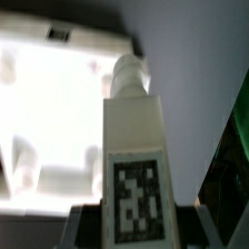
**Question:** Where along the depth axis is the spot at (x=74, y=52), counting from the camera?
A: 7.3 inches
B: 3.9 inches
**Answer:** A

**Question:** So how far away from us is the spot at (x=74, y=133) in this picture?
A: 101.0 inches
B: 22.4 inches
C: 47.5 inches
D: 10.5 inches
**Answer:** D

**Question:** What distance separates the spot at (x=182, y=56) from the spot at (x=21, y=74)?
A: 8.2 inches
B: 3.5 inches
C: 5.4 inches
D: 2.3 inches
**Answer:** A

